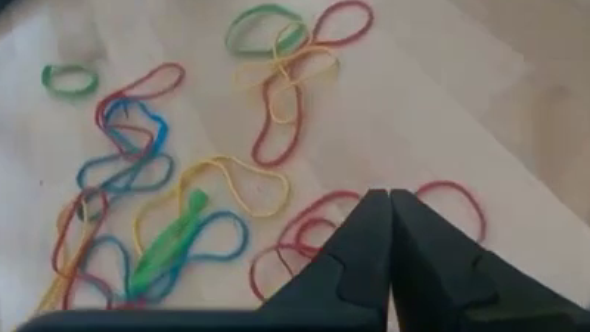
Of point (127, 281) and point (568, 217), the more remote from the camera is point (127, 281).
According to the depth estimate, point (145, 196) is 34.7 cm from the camera.
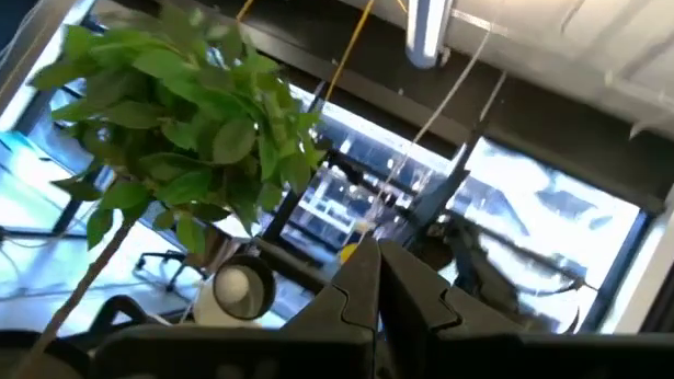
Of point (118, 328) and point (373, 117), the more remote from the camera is point (373, 117).
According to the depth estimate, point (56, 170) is 356.6 cm from the camera.
